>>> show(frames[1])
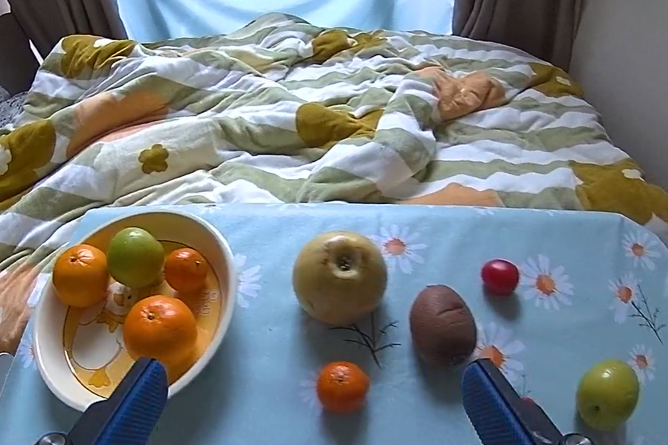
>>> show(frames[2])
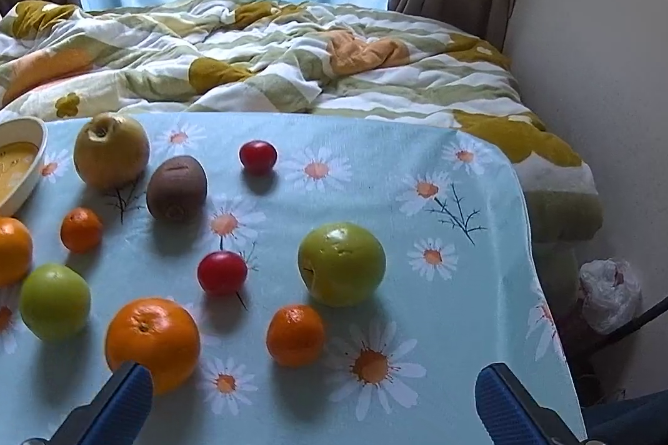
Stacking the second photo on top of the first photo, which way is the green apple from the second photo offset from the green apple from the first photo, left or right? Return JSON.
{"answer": "right"}
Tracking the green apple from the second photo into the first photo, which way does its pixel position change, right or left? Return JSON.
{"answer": "left"}
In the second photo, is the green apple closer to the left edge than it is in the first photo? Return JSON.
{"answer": "no"}
